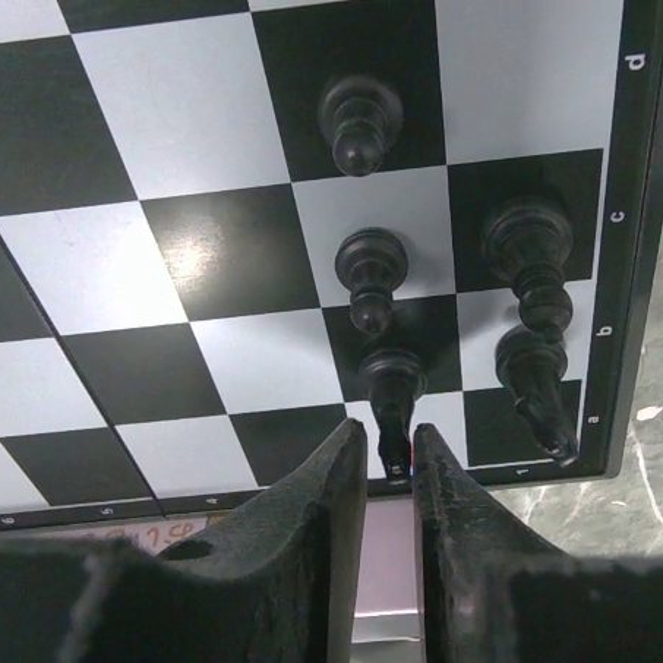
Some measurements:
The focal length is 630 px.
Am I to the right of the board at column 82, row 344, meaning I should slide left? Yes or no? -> Yes
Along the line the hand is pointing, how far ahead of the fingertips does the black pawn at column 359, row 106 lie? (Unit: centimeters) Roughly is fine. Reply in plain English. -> Along where the gripper points, the separation between its tips and the black pawn at column 359, row 106 is 2cm.
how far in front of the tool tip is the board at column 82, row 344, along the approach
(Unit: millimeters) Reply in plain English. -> Ignoring sideways offset, the board at column 82, row 344 is ahead of the fingertips along the gripper's pointing direction by 17mm.
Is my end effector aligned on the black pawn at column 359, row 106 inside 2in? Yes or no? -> No
